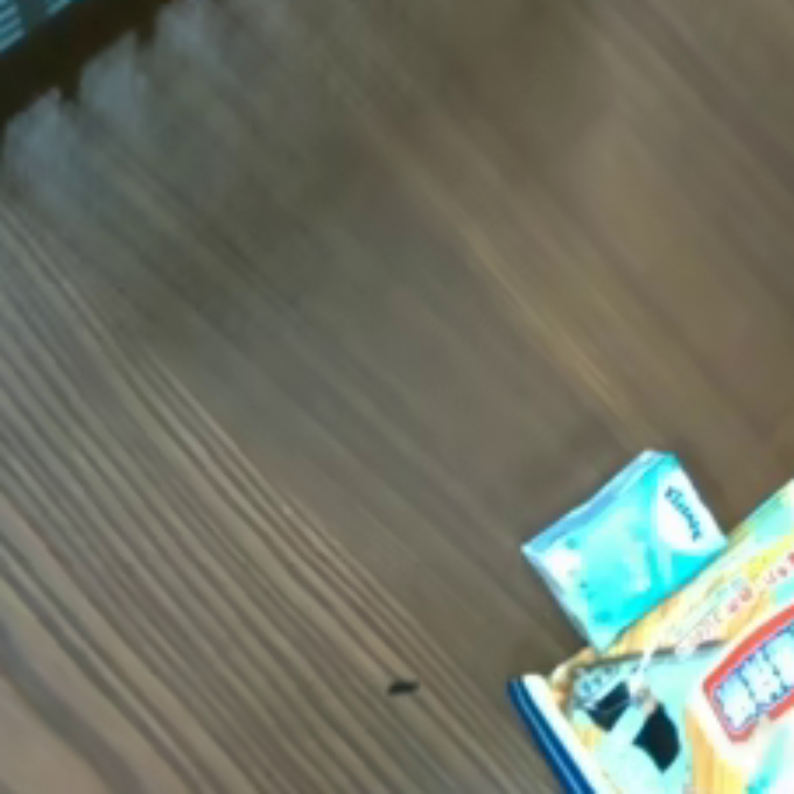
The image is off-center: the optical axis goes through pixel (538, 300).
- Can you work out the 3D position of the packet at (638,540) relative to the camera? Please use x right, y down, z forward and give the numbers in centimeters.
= [4.3, 10.1, 47.6]
